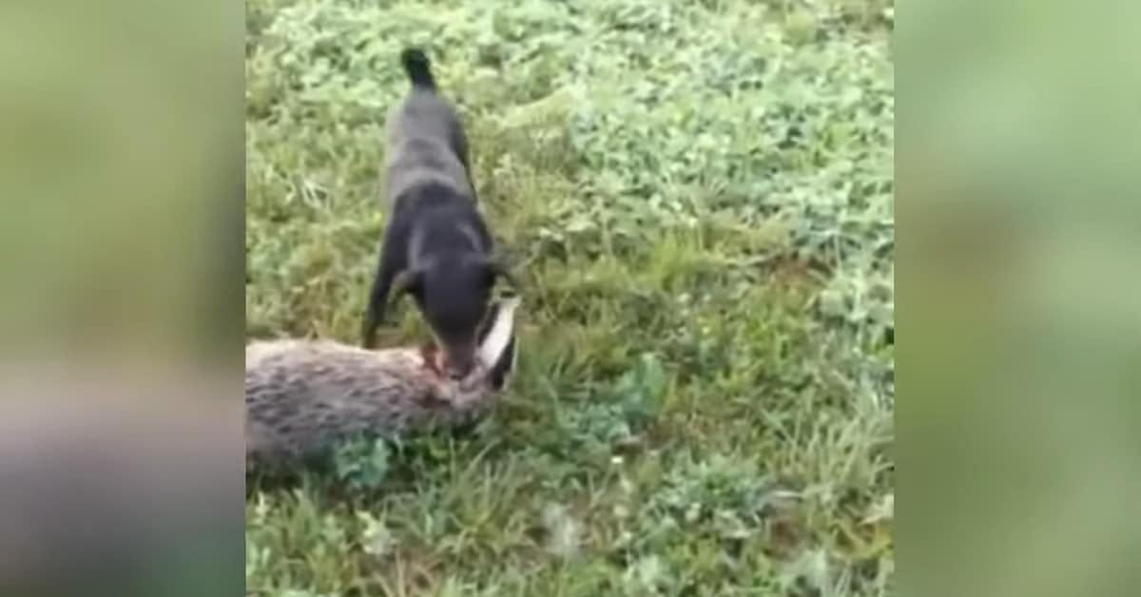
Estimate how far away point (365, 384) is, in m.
1.694
